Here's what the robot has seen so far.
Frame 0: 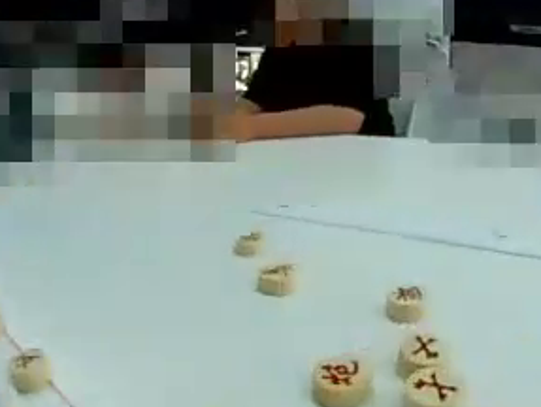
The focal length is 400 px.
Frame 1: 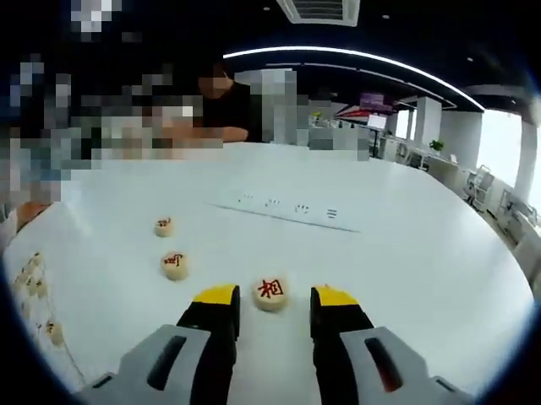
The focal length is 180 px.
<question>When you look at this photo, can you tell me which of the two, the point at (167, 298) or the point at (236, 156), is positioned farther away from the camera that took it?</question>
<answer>point at (236, 156)</answer>
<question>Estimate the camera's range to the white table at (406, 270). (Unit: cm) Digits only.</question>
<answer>13.7</answer>
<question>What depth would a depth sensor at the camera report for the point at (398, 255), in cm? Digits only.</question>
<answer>15.9</answer>
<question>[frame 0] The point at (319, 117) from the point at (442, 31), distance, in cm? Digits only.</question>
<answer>338.1</answer>
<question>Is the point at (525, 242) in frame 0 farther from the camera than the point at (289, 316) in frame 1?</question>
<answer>Yes.</answer>
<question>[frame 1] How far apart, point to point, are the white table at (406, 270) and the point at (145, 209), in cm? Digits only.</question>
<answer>35.6</answer>
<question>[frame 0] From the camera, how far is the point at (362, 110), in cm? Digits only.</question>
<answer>107.1</answer>
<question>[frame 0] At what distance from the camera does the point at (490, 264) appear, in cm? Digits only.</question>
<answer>26.1</answer>
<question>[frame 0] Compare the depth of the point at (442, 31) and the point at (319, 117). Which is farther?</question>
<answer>point at (442, 31)</answer>
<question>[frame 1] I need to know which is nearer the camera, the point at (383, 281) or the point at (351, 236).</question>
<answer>point at (383, 281)</answer>
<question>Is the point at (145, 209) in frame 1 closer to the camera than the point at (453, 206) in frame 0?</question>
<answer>Yes.</answer>
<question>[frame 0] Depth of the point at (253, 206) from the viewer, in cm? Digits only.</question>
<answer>45.6</answer>
